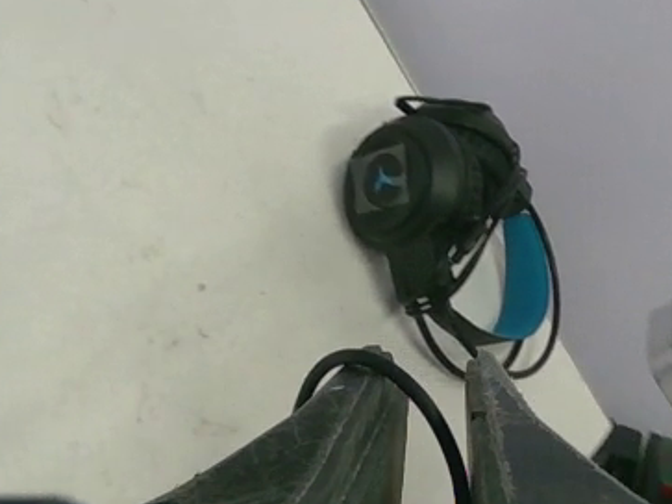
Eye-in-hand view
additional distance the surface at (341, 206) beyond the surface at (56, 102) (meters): 0.11
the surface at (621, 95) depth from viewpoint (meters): 0.67
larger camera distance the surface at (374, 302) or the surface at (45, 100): surface at (374, 302)
